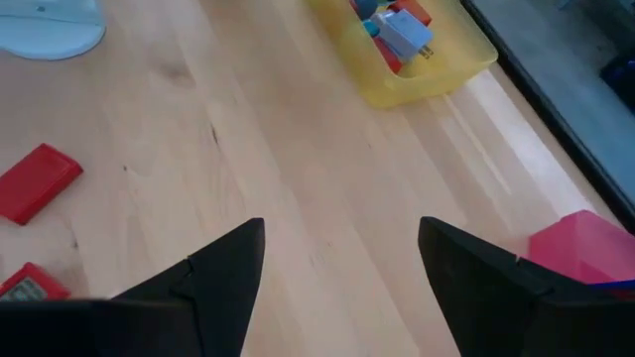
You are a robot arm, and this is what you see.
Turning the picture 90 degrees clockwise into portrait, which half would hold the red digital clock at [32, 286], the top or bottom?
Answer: top
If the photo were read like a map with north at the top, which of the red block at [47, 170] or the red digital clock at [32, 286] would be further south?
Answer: the red digital clock
